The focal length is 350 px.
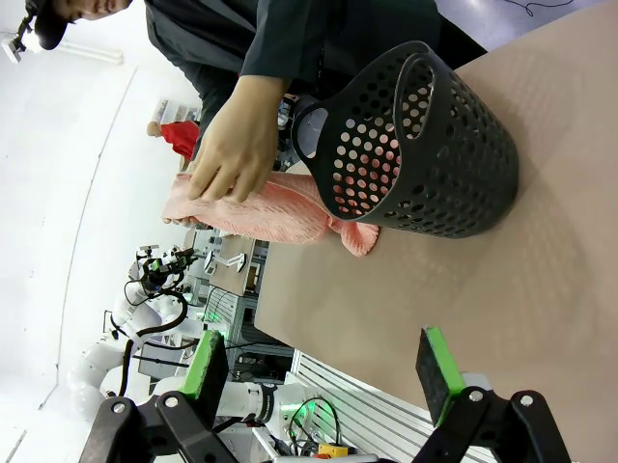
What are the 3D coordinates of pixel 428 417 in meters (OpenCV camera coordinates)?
(0.240, 0.365, 0.619)

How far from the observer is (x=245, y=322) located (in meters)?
2.206

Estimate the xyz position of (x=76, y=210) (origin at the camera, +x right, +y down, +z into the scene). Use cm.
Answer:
(-294.5, -34.0, 371.2)

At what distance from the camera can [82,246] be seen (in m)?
3.725

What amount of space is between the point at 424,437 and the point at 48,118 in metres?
5.153

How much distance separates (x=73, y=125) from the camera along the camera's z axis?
3.710 m

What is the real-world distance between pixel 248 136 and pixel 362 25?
405 mm

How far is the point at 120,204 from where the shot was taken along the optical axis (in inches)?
156.79

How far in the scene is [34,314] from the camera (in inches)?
131.58

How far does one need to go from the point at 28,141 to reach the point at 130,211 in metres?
1.834

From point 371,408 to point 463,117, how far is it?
70.5 centimetres

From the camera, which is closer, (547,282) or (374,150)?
(547,282)

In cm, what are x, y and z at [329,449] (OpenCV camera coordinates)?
(4.9, 54.0, 77.5)

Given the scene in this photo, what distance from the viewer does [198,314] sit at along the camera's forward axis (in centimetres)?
291.2

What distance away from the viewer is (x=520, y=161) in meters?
0.418

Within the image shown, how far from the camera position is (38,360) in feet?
10.784

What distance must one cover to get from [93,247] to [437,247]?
437.2 cm

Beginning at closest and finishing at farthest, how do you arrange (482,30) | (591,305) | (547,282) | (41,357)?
(591,305)
(547,282)
(482,30)
(41,357)

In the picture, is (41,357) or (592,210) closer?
(592,210)

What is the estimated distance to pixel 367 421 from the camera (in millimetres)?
773

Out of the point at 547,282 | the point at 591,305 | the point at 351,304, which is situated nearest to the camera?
the point at 591,305

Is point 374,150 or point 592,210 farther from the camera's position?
point 374,150

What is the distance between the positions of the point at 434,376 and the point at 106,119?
16.335ft
